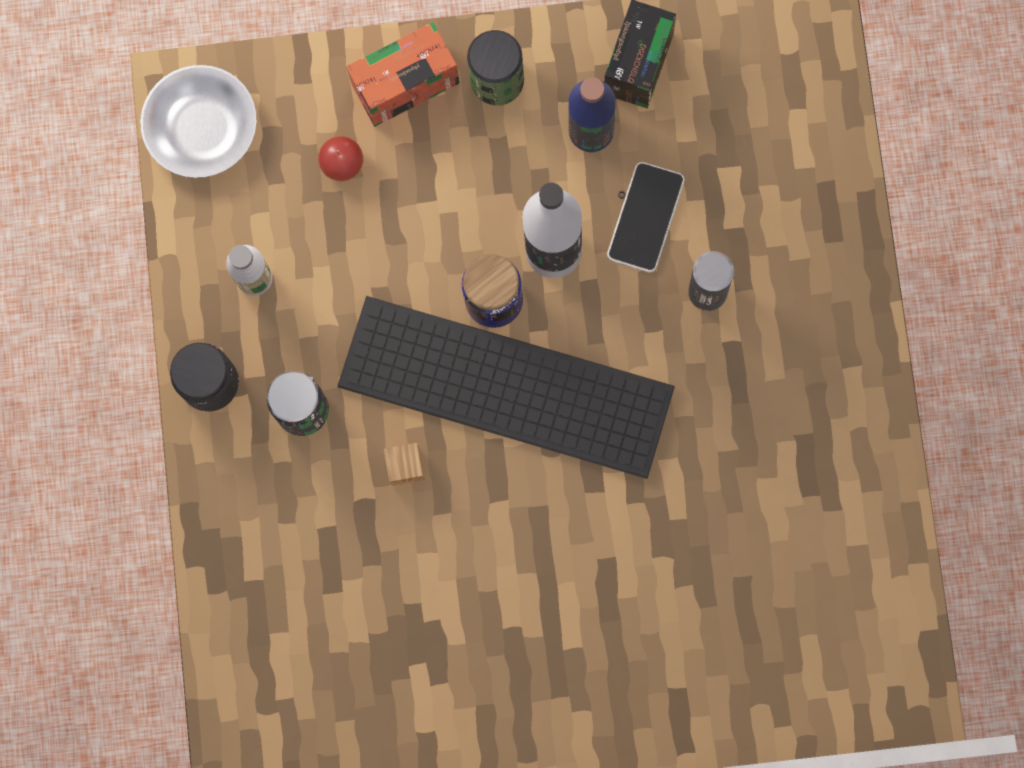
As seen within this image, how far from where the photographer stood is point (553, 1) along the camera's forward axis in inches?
150.93

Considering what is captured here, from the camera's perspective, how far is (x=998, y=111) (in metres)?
3.778

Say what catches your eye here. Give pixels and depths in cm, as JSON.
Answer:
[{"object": "jar", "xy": [204, 376], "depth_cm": 298.4}, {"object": "bowl", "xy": [198, 121], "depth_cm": 314.0}]

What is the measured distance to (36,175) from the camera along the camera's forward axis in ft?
12.488

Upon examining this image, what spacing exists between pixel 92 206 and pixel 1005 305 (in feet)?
4.970

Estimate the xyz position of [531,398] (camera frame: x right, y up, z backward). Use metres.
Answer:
(0.026, -0.019, -3.049)

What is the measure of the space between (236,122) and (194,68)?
9.3cm

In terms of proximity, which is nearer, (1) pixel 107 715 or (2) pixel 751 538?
(2) pixel 751 538

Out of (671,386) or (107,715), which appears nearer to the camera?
(671,386)

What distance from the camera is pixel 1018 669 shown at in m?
3.619

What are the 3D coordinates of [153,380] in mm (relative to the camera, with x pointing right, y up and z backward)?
(-588, 6, -3740)

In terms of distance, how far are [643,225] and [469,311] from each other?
26.7cm

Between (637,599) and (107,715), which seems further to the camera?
(107,715)

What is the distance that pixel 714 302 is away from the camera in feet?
9.911

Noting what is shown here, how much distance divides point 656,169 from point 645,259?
12.7cm

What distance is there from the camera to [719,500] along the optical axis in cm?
303.2

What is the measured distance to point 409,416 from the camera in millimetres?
3064

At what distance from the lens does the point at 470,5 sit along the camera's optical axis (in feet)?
12.587
